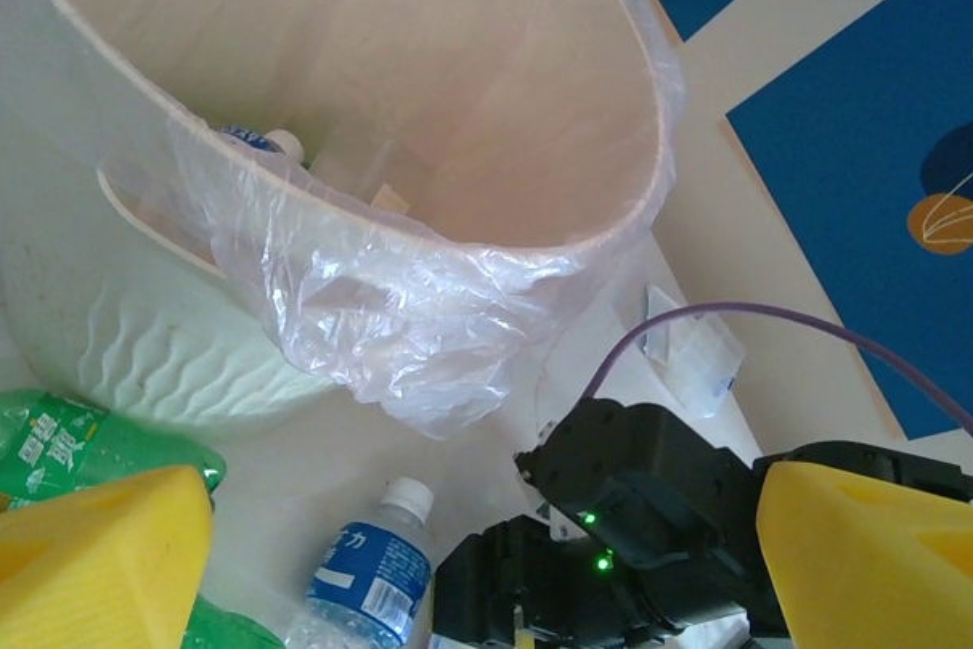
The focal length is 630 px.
In the camera image, does the green bottle at [217, 624] fail to be on the gripper's right? Answer in JSON. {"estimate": "yes"}
To bring the green bottle at [217, 624] within the gripper's grasp, should the gripper travel toward the camera image's left side? Answer in JSON. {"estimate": "yes"}
